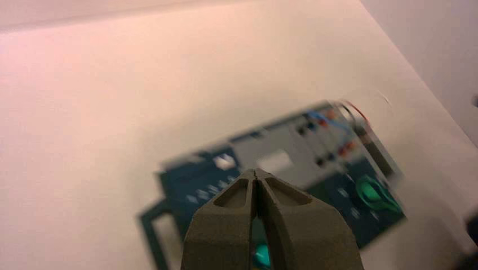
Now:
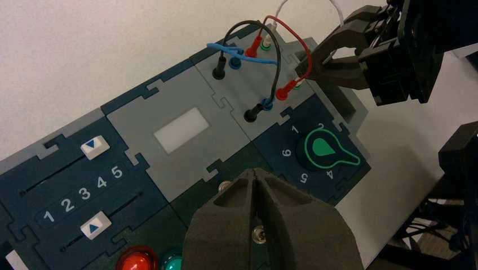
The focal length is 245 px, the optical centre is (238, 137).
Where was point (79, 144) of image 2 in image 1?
[212, 157]
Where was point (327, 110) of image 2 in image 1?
[373, 169]
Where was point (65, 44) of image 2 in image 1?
[193, 97]
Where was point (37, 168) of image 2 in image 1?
[190, 168]
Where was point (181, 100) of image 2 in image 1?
[276, 143]
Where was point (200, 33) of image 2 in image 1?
[280, 103]
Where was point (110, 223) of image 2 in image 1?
hidden
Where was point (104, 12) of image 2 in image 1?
[220, 81]
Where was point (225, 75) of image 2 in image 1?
[305, 133]
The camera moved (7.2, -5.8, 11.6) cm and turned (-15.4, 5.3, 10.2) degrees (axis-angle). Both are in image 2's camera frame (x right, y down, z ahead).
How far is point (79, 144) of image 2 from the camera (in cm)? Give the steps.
Same point in image 1: (212, 157)
Lens distortion: small
With the camera's turn undone = (212, 157) rotated by (15.4, -5.3, -10.2) degrees = (186, 97)
Disparity in x = 186 - 79 = 107 px
Pixels from centre = 186 - 238 = -52 px
Depth = (focal length * move right - pixels from centre * move ahead) / disparity = (245 * 7.2 - (-52) * 11.6) / 107 = (1764 - (-603.2)) / 107 = 2367.2 / 107 = 22.1 cm
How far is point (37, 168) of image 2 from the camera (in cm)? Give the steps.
Same point in image 1: (190, 168)
Lens distortion: small
With the camera's turn undone = (190, 168) rotated by (15.4, -5.3, -10.2) degrees = (167, 112)
Disparity in x = 167 - 37 = 130 px
Pixels from centre = 167 - 238 = -71 px
Depth = (focal length * move right - pixels from centre * move ahead) / disparity = (245 * 7.2 - (-71) * 11.6) / 130 = (1764 - (-823.6)) / 130 = 2587.6 / 130 = 19.9 cm
